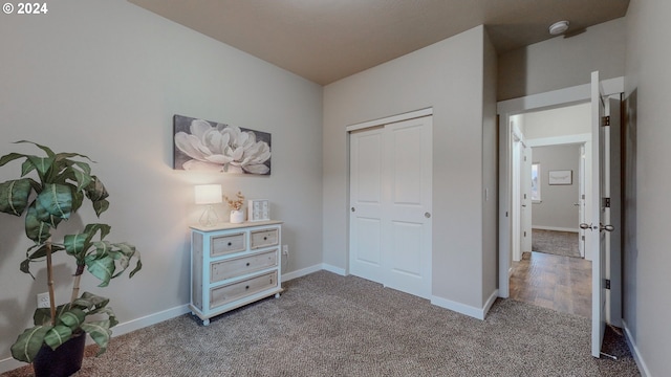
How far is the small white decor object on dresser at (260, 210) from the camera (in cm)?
288.3
